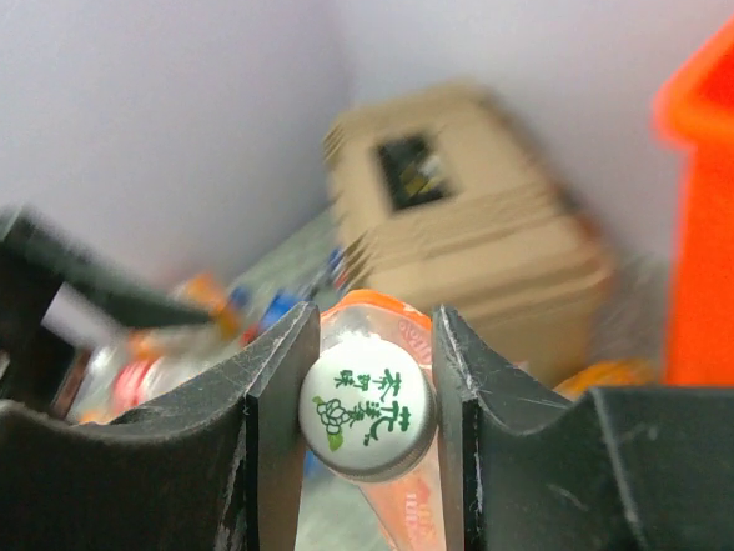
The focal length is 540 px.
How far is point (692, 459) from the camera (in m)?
0.031
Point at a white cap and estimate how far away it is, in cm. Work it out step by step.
Pixel: (367, 400)
Edges: (312, 368), (425, 453)
Size in the image = √((425 - 312)² + (453 - 368)²) = 141 px
True size ≈ 2.9 cm
Depth = focal length · true size / size in the image = 540 · 2.9 / 141 = 11.1 cm
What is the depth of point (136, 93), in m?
0.716
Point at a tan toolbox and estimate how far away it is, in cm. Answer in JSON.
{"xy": [463, 238], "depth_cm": 52.4}
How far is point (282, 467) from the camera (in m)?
0.098
